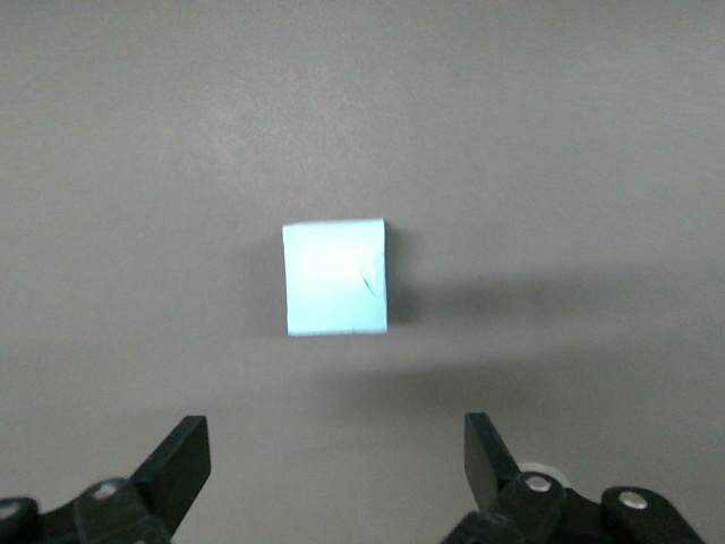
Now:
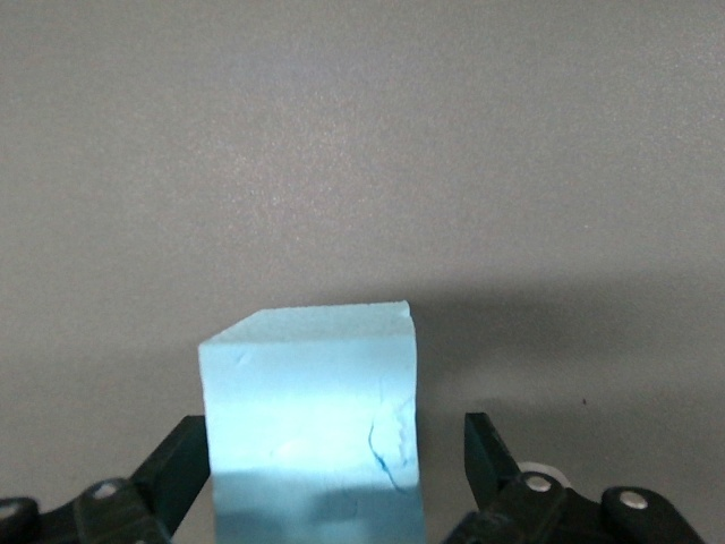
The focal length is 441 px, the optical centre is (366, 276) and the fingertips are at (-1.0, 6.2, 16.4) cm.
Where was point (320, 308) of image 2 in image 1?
[335, 221]
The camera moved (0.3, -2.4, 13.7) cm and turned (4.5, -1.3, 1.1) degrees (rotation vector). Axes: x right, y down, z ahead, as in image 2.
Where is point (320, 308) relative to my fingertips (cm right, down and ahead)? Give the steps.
Same point in image 1: (335, 221)
Lens distortion: small
Corrected for the turn = (335, 221) rotated by (-4.5, 1.3, -1.1) degrees = (345, 256)
Shift in y = 256 − 308 = -52 px
Pixels from centre = 256 − 276 = -20 px
Depth = (focal length × move down − pixels from centre × move ahead) ÷ shift = (441 × (-2.4) − (-20) × 13.7) ÷ (-52) = (-1058.4 − (-274)) ÷ (-52) = -784.4 ÷ (-52) = 15.1 cm
Right of the camera = (x − centre x) × depth ÷ focal length = (320 − 366) × 15.1 ÷ 441 = -1.6 cm
Down from the camera = (y − centre y) × depth ÷ focal length = (308 − 276) × 15.1 ÷ 441 = 1.1 cm
Offset = (right, down, depth) − fingertips = (-1.6, 1.1, 15.1) − (-1.0, 6.2, 16.4) = (-0.6, -5.1, -1.3) cm
Between the fingers? no
